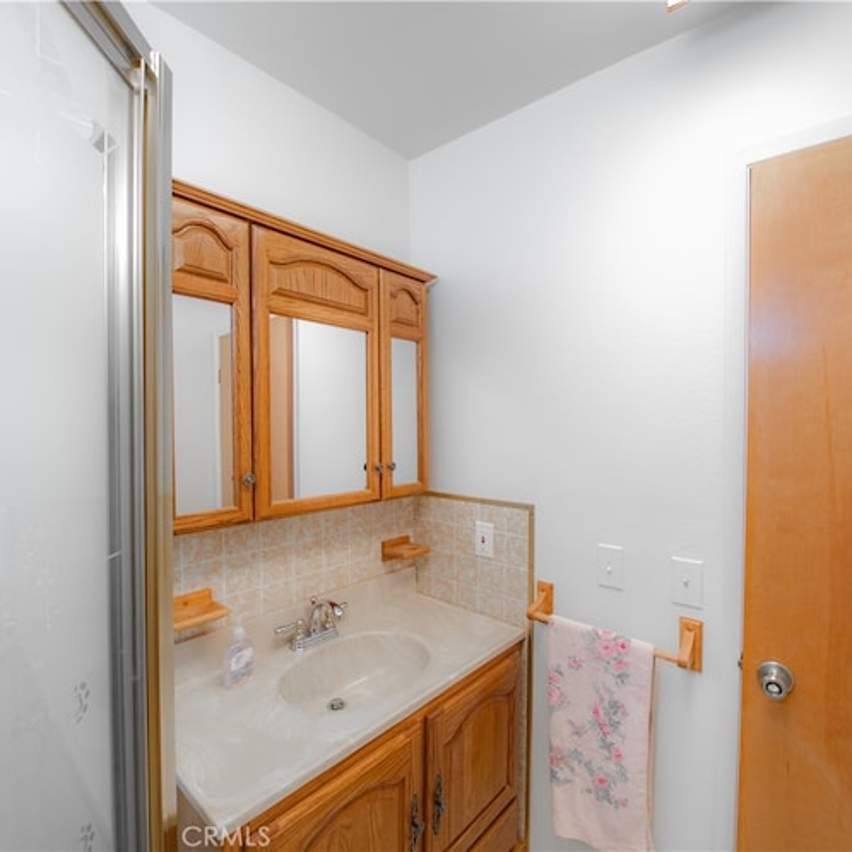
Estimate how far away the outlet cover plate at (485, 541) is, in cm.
158.2
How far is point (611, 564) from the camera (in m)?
1.31
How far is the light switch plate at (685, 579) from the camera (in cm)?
118.0
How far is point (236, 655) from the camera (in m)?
1.20
